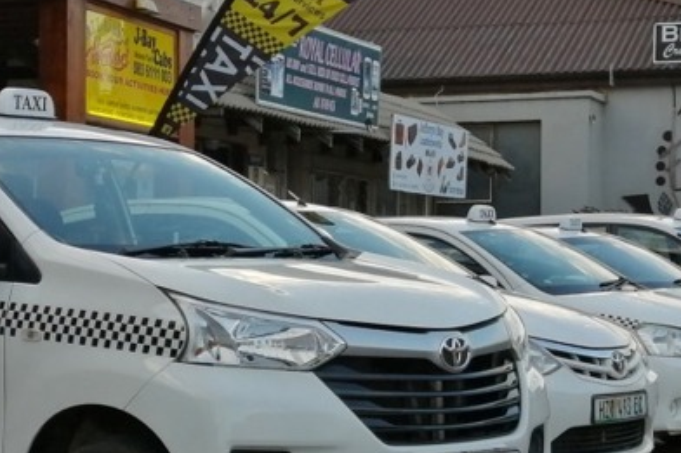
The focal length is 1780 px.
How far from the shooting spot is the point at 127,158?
691 centimetres

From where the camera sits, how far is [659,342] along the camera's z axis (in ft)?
37.4

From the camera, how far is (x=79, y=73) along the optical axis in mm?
13478

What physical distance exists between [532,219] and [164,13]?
354 cm

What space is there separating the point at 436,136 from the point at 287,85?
1991mm

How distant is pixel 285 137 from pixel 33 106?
55.2 ft

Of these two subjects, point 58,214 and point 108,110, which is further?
point 108,110

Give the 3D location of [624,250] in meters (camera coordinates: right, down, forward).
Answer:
(2.14, 0.18, 13.54)

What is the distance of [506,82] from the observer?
1560 inches

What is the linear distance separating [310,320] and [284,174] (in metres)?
19.3

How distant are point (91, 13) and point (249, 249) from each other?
770 cm

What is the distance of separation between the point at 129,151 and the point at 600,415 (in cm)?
323

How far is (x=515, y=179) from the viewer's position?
3818 cm

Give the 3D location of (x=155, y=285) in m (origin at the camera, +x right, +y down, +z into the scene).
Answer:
(-0.60, 0.19, 5.75)

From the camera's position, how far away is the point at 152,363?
18.5 feet

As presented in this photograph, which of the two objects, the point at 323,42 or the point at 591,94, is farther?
the point at 591,94

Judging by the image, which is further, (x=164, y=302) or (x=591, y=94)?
(x=591, y=94)

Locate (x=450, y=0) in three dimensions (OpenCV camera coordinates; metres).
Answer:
(2.68, -5.51, 43.66)

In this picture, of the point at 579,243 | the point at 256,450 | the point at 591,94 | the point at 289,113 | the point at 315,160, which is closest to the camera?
the point at 256,450

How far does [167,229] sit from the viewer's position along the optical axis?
21.2ft

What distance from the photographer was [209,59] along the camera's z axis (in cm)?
1326

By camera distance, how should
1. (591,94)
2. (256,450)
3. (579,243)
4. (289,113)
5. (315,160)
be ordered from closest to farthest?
(256,450) < (579,243) < (289,113) < (315,160) < (591,94)

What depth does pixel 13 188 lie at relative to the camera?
6.35m
